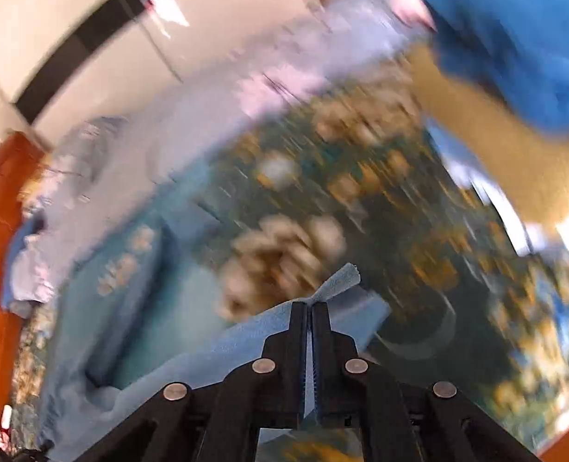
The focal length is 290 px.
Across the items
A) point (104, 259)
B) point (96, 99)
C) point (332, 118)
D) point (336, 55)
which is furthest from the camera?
point (96, 99)

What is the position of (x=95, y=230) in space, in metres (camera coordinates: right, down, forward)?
(-0.510, -0.002, 0.644)

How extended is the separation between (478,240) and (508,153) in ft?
0.364

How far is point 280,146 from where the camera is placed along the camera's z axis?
0.487 metres

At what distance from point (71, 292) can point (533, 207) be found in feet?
3.099

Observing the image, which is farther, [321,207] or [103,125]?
[103,125]

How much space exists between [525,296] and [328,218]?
9.24 inches

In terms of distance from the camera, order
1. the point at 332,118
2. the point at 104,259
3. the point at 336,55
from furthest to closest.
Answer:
the point at 104,259 → the point at 336,55 → the point at 332,118

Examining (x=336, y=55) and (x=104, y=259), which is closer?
(x=336, y=55)

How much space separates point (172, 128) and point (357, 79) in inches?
19.23

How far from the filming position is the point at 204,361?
171 mm

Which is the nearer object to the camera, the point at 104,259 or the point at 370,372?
the point at 370,372

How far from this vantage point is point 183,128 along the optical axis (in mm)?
661

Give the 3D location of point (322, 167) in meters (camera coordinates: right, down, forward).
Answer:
(0.054, -0.090, 0.398)

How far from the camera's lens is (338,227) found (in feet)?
1.050

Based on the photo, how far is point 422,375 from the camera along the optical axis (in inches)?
7.47

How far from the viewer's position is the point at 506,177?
0.490 ft

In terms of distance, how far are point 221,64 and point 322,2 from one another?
1.082 m

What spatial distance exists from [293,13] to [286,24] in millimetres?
498

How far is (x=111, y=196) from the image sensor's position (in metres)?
0.673

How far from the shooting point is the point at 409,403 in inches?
2.47

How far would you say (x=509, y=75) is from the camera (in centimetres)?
11.6

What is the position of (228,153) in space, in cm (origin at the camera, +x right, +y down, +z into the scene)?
(-11.6, -16.0, 56.8)
